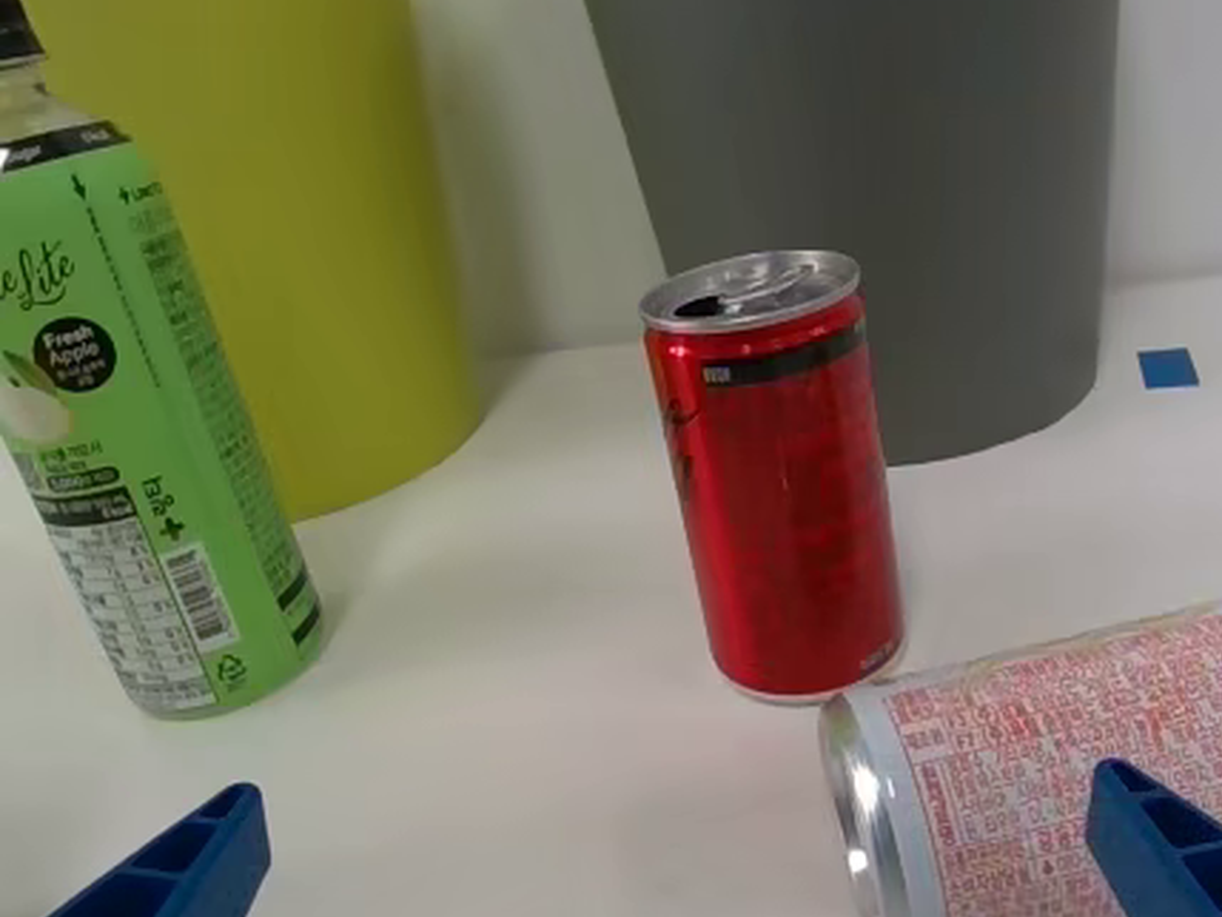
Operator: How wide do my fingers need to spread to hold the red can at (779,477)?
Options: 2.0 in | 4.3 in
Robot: 2.0 in
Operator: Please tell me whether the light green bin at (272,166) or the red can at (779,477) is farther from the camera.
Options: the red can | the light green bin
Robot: the light green bin
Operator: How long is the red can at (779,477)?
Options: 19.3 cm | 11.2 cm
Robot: 11.2 cm
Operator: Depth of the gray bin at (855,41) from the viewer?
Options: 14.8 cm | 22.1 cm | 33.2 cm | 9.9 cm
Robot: 33.2 cm
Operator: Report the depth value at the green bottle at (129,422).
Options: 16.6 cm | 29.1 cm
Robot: 29.1 cm
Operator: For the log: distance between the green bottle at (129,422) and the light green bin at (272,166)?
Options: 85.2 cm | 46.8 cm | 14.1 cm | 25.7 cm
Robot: 14.1 cm
